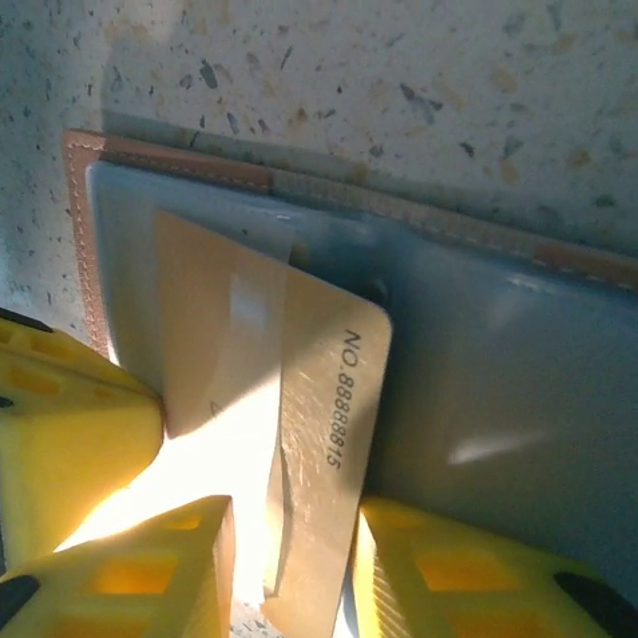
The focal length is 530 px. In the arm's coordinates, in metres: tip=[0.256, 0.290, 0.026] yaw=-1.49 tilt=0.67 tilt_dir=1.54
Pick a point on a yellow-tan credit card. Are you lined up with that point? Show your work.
Yellow-tan credit card: pixel (316, 401)
Spot straight below the gripper: (313, 501)
Offset right in the picture ≈ 0.000 m
Offset up in the picture ≈ 0.021 m
Picture right, in the arm's axes = (cos(yaw), sin(yaw)) = (cos(-1.49), sin(-1.49)) = (0.081, -0.997)
Picture up, in the arm's axes = (-sin(yaw), cos(yaw)) = (0.997, 0.081)
Move = offset right · picture right + offset up · picture up = 0.000 · (0.081, -0.997) + 0.021 · (0.997, 0.081) = (0.021, 0.002) m
Target = tip + move = (0.256, 0.290) + (0.021, 0.002) = (0.277, 0.292) m
Distance to move = √(0.021² + 0.002²) = 0.021 m
Lined up (within 0.02 m)? 0.021 ≥ 0.02, so no
